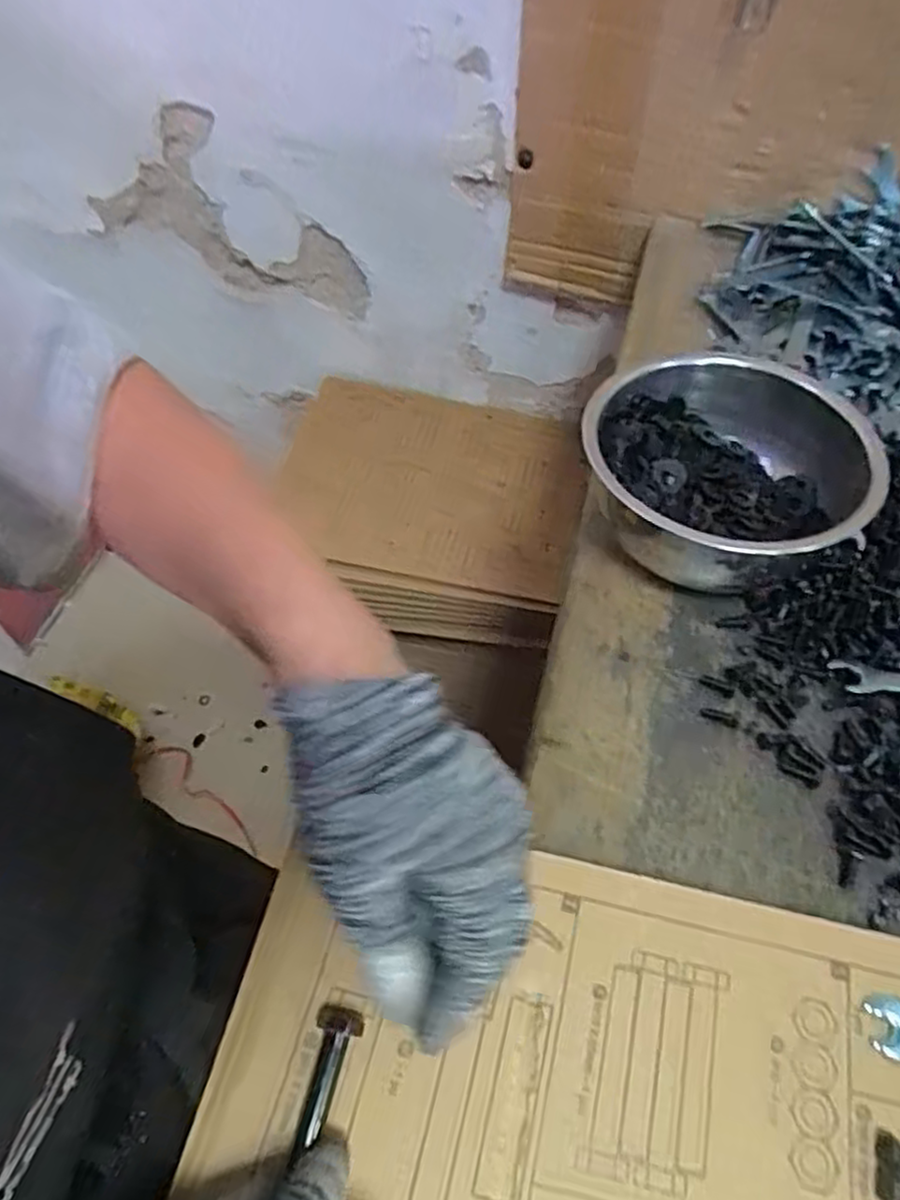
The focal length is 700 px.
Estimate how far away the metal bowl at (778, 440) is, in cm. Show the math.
Edge pixels: (590, 473), (891, 475)
Actual span ~ 18.6 cm
Span in pixels = sqrt((891 - 590)**2 + (475 - 473)**2) = 301 px
Distance = focal length * actual span / span in pixels = 700 * 18.6 / 301 = 43.3 cm
